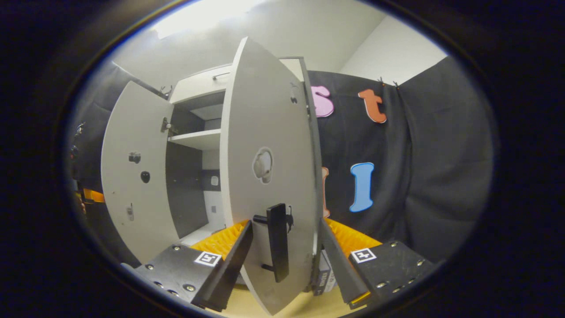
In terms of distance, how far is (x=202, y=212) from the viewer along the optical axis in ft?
1.92

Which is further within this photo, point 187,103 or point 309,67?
point 309,67

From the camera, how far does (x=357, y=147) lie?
70.7 cm

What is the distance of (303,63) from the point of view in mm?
405

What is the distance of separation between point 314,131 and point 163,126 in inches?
20.23

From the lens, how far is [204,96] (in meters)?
0.41

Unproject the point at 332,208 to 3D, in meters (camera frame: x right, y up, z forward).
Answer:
(0.276, -0.297, 0.722)

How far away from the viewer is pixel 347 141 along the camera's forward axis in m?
0.71

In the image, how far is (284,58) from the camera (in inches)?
16.26

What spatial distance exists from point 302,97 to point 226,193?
35.0 centimetres

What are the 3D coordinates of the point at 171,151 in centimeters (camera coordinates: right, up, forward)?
(-42.8, 4.5, 42.0)

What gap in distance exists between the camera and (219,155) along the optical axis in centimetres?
65.3

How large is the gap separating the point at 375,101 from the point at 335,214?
0.84 meters

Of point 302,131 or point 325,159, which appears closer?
point 302,131

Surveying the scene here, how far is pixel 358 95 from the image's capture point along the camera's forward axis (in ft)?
2.34

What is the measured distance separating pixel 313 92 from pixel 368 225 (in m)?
0.99

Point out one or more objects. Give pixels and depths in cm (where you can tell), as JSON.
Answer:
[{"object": "small box", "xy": [324, 276]}, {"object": "shelf", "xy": [196, 139], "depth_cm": 44.8}]

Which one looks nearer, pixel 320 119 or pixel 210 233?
pixel 210 233
